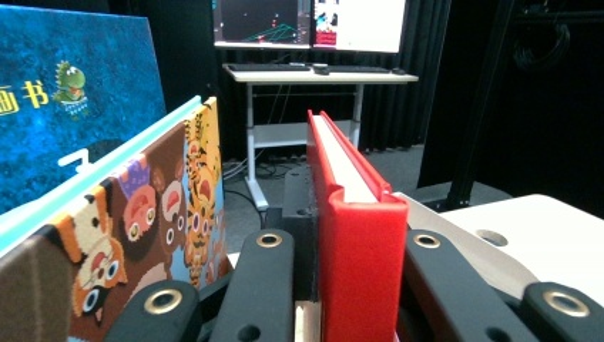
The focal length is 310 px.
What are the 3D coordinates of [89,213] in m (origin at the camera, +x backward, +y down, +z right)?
(-0.065, 0.009, -0.045)

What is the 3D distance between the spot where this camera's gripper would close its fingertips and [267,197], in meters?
1.792

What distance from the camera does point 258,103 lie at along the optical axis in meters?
2.044

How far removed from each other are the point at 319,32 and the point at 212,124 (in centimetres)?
190.3

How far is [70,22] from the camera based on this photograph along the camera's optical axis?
3.81 inches

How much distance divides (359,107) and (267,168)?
798 millimetres

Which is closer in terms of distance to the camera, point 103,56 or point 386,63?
point 103,56

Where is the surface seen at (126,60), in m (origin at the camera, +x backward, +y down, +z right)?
(-0.125, -0.045, -0.072)

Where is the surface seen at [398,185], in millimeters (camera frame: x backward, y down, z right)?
(-2174, 103, 675)

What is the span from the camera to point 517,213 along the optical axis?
0.576 metres

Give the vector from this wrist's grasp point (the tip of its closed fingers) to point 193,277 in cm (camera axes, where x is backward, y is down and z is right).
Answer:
(-2.1, 3.9, -5.7)

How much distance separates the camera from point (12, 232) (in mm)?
53

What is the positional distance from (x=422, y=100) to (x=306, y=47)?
4.354 feet

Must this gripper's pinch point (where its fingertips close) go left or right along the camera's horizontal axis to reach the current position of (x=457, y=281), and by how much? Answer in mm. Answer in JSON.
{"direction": "right", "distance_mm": 20}

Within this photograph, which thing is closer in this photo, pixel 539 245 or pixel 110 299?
pixel 110 299

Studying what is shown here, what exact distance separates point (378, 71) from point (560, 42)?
856 mm

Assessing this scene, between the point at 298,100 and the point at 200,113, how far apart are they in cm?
207.7

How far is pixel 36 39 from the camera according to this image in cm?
8.6

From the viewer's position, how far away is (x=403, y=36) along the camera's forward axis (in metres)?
2.384

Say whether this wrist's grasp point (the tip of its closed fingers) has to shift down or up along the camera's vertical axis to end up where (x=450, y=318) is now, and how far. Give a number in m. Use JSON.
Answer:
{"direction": "down", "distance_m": 0.017}

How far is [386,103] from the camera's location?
2555 mm

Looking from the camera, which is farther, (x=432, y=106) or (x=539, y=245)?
(x=432, y=106)

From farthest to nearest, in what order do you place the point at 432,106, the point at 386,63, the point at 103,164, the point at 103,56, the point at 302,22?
1. the point at 386,63
2. the point at 302,22
3. the point at 432,106
4. the point at 103,56
5. the point at 103,164

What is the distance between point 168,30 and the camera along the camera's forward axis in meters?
1.194

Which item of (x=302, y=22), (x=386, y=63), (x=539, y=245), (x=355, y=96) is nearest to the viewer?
(x=539, y=245)

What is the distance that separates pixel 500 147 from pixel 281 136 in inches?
49.69

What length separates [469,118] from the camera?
5.286 feet
